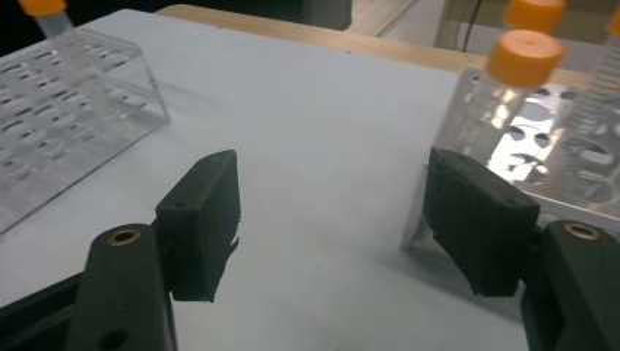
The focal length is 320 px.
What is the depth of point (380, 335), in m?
0.161
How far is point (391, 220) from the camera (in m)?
0.211
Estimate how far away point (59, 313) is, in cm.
5.9
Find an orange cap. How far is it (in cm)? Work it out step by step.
Pixel: (525, 53)
Edge pixels: (495, 46), (551, 70)
Size in pixels = sqrt((551 - 495)**2 + (70 - 46)**2) = 61 px
Real size ~ 1.9 cm
Distance from the camera = focal length * real size / size in pixels = 320 * 1.9 / 61 = 10.0 cm
